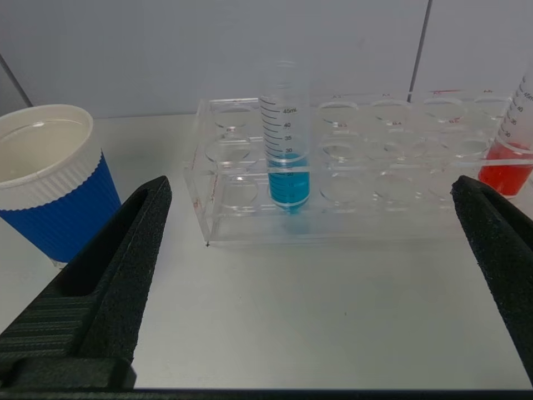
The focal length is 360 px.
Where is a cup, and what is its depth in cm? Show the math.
Pixel: (35, 177)
Opposite edges: (2, 219), (89, 113)
Span in the image = √((89 − 2)² + (219 − 113)²) = 137 px
True span ≈ 8.6 cm
Distance from the camera = focal length × true span / span in the image = 360 × 8.6 / 137 = 22.6 cm
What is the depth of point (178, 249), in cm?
28.2
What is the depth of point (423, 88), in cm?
37.7
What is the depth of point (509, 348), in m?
0.212
